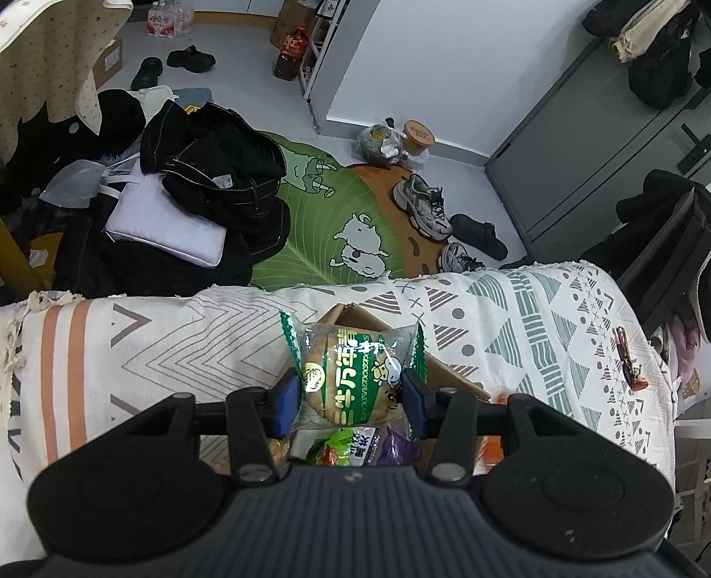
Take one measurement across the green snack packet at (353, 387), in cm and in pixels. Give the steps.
Physical span ≈ 4.5 cm
Endpoints: (352, 328), (355, 425)
Span in the image = √((355 - 352)² + (425 - 328)²) = 97 px
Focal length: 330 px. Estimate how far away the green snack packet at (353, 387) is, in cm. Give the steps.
Depth = focal length × physical span / span in the image = 330 × 4.5 / 97 = 15.3 cm
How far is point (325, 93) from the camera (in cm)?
108.0
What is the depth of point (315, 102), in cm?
115.1
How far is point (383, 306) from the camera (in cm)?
34.7
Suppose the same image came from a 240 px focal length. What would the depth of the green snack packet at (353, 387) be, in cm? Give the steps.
Depth = focal length × physical span / span in the image = 240 × 4.5 / 97 = 11.1 cm
